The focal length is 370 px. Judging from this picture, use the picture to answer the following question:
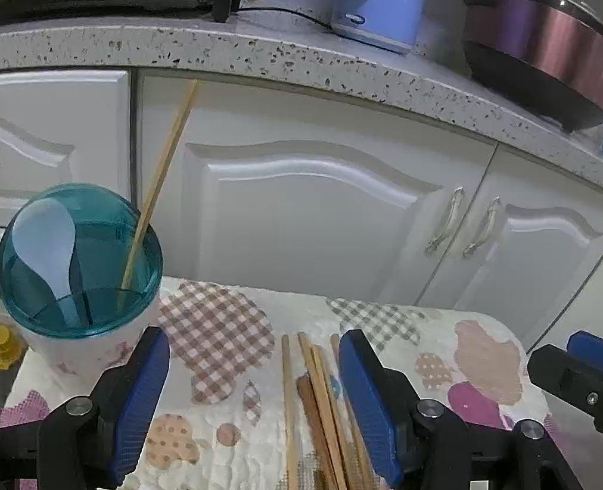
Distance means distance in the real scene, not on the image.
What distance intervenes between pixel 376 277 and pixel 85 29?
1.610 feet

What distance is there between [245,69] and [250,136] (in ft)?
0.271

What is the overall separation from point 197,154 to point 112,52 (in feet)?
0.491

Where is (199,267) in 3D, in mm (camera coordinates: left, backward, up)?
(140, -494, -31)

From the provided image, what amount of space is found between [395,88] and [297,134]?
0.119 m

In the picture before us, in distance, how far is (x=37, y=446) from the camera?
0.054m

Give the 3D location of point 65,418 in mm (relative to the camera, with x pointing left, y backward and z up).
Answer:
(52, -64, -40)

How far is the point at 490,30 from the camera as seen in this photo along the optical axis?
1.700 ft

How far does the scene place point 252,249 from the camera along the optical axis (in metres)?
0.482

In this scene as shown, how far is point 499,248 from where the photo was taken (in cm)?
53.6

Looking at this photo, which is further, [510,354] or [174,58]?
[510,354]

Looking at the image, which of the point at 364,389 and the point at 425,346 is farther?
the point at 425,346

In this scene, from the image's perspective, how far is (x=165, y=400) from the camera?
0.896 ft

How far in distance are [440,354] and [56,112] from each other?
1.643 ft

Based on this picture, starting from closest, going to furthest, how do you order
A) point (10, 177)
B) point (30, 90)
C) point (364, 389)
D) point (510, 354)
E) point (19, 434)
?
point (19, 434), point (364, 389), point (30, 90), point (10, 177), point (510, 354)

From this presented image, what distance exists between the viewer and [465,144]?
1.357ft

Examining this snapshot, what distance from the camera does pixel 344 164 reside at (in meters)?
0.420

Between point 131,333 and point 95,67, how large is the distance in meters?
0.268

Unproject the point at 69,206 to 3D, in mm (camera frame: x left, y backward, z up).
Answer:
(177, -240, 31)

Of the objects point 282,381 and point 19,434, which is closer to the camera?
point 19,434

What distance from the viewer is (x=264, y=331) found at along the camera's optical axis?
360 millimetres

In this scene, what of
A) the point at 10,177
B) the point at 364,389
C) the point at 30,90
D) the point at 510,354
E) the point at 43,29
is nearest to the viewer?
the point at 364,389

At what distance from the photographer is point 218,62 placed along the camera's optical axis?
12.14 inches
